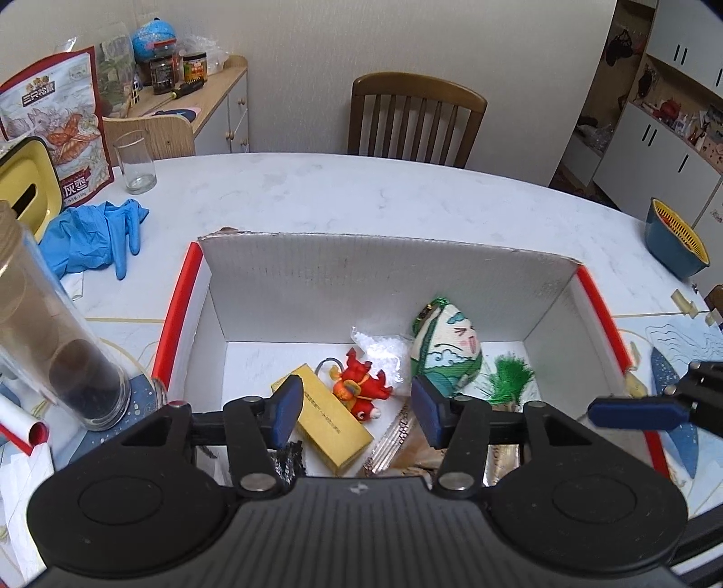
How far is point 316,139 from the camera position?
106.7cm

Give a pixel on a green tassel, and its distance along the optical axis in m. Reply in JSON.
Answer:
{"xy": [511, 377], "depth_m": 0.268}

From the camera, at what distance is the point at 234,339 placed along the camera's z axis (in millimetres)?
258

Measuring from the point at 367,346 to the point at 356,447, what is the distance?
0.269 feet

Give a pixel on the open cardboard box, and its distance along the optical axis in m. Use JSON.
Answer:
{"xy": [385, 279], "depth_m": 0.226}

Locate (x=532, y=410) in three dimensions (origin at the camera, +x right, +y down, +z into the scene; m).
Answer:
(0.052, 0.032, 0.087)

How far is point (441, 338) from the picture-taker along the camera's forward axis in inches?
8.56

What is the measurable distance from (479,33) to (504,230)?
87.7 cm

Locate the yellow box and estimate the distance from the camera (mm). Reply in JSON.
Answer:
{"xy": [335, 429], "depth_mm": 198}

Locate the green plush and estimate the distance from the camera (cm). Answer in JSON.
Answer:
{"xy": [444, 348], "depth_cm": 21.4}

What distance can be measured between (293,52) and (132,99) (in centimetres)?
50.8

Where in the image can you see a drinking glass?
[135, 163]

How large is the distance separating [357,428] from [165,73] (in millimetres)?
871

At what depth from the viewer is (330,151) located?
110.7 cm

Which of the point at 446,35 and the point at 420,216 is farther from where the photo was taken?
the point at 446,35

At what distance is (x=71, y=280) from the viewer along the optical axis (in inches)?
10.71

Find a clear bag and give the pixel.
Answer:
(382, 351)

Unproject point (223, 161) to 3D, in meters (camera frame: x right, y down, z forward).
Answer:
(-0.200, -0.210, 0.447)

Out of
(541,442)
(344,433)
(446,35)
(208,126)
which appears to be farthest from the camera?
(446,35)

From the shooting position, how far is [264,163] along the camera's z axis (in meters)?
0.45

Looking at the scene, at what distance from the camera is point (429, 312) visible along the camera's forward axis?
0.792 feet

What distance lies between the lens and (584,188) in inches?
87.46

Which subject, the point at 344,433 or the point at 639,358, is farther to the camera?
the point at 639,358
